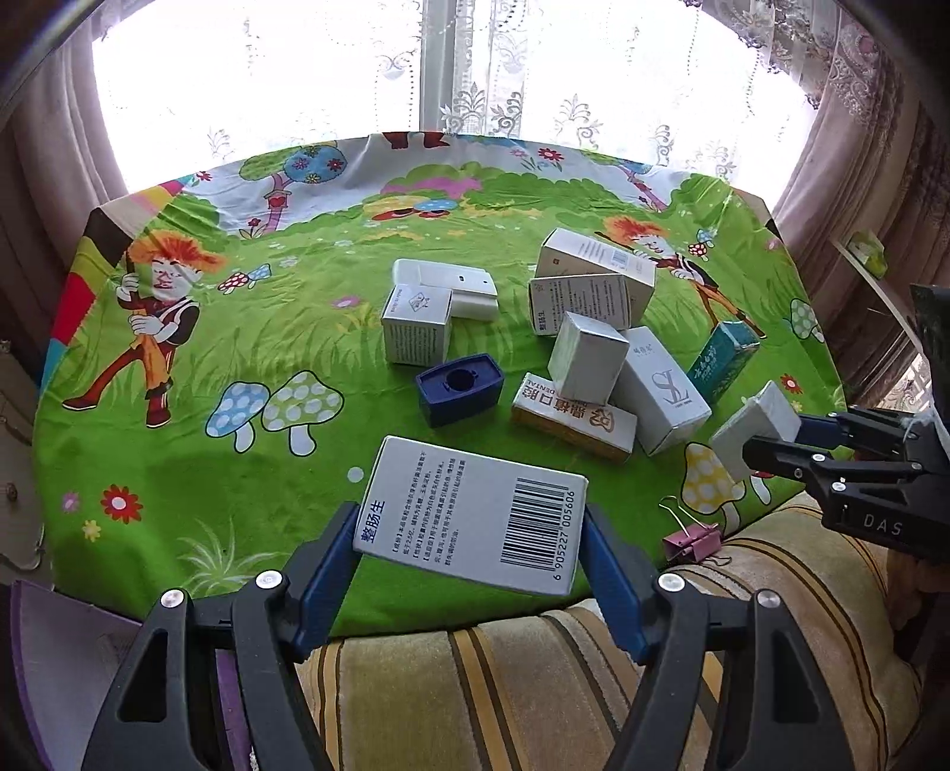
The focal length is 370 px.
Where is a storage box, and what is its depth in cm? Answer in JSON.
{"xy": [417, 325], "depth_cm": 21.9}
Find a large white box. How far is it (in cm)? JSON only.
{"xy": [453, 512], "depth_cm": 10.5}
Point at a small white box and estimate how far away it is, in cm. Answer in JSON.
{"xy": [588, 351], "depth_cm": 19.7}
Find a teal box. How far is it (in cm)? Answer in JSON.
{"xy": [730, 346], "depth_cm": 19.7}
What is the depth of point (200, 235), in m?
0.330
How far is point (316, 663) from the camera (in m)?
0.126
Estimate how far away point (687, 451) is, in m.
0.223
